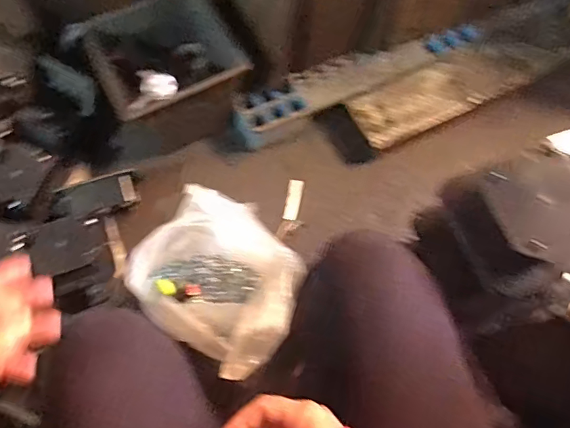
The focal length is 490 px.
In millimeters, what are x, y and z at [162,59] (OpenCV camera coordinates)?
(-252, -319, 1004)

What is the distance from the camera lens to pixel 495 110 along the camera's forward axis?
3.422 ft

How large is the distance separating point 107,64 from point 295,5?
1.328ft

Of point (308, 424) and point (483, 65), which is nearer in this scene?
point (308, 424)

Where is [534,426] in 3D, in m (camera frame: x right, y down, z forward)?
(0.446, 0.380, 0.872)

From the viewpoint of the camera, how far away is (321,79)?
1.042 m

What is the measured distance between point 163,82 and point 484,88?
0.681 meters

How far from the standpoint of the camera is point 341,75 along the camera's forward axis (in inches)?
41.34

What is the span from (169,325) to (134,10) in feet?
2.226

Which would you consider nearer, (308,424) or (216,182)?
(308,424)

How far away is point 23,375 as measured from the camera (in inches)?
15.84

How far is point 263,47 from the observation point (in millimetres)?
911

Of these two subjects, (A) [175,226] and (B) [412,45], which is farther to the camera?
(B) [412,45]

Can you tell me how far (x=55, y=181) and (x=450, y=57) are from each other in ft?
2.871

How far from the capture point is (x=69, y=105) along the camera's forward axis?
0.992 m

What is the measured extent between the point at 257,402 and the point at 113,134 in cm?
80.1

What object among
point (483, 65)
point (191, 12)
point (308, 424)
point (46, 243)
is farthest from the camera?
point (483, 65)

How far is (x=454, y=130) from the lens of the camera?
1.043 meters

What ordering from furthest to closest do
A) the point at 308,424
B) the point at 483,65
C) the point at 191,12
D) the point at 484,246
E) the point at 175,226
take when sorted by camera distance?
the point at 483,65, the point at 191,12, the point at 175,226, the point at 484,246, the point at 308,424

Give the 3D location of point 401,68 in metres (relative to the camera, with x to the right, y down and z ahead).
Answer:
(0.257, -0.320, 1.073)

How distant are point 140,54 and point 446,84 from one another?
65.4cm

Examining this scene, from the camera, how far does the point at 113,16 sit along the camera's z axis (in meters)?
0.945

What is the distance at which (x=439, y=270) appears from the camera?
768 mm
